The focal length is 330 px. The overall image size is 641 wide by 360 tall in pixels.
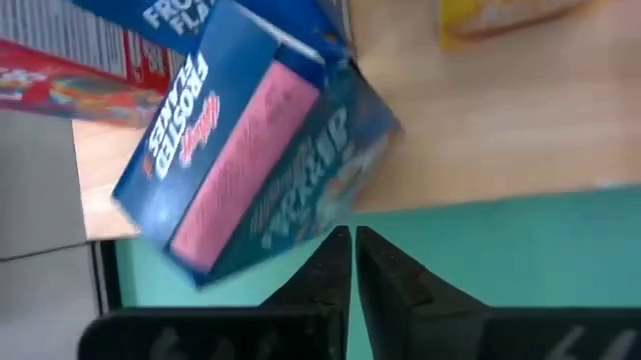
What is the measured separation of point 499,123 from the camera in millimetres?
168

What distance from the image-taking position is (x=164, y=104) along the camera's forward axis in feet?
0.274

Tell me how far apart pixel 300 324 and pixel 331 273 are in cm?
3.6

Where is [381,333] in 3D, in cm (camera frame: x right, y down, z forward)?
(1.3, 3.5, 7.5)

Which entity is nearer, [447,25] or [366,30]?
[447,25]

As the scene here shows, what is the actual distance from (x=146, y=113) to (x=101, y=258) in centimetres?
18.0

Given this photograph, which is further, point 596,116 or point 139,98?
point 139,98

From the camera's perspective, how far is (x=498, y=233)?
0.206 metres

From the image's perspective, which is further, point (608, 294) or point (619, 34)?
point (608, 294)

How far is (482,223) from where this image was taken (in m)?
0.209

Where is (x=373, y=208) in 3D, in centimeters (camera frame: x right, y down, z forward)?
(2.9, 1.5, 19.2)

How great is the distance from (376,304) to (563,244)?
0.579ft

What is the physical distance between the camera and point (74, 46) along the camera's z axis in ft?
0.482

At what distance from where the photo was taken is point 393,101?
0.185 meters

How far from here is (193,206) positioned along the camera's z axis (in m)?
0.081

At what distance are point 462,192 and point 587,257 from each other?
3.62 inches

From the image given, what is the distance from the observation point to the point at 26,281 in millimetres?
378
